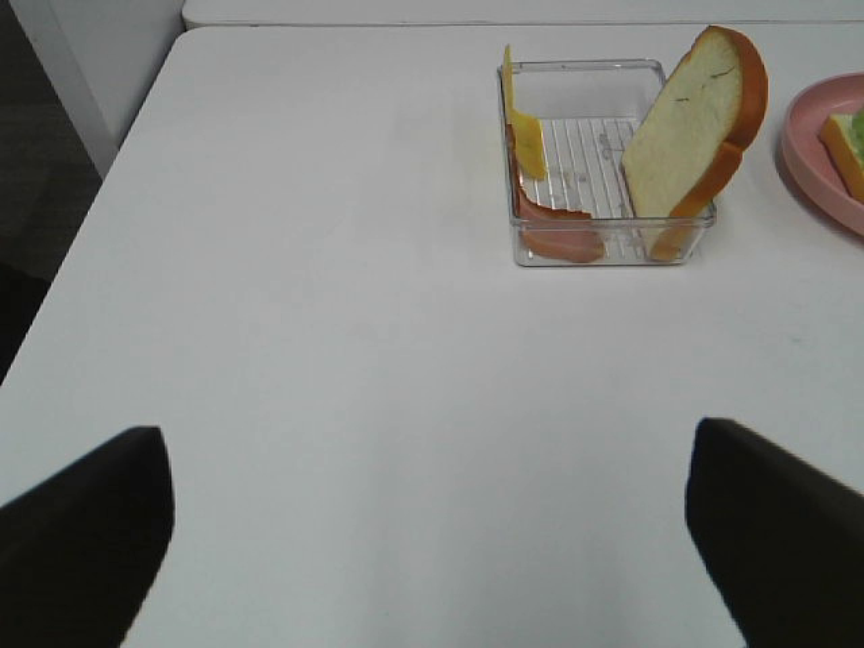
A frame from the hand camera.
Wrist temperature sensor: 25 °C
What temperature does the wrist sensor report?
25 °C
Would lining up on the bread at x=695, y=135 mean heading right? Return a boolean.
True
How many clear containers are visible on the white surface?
One container
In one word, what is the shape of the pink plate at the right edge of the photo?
Round
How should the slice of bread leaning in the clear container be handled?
It should be gripped gently so that it is not crushed or torn.
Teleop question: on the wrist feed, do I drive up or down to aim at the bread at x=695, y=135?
up
